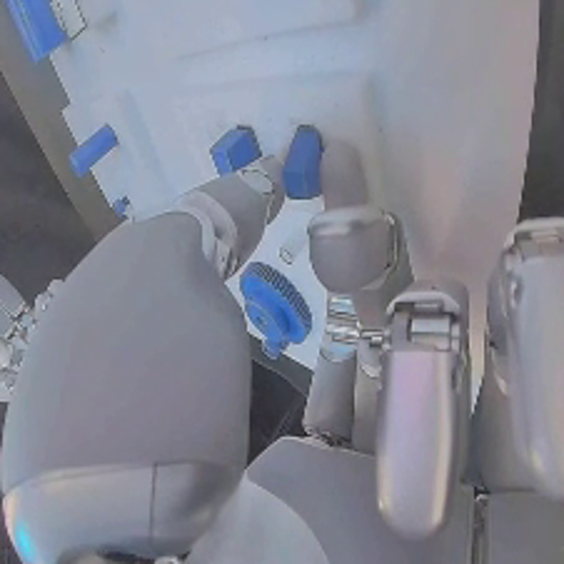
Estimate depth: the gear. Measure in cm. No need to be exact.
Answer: 22 cm
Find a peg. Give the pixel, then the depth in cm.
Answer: [303, 160], 11 cm
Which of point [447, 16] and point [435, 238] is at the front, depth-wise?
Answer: point [447, 16]
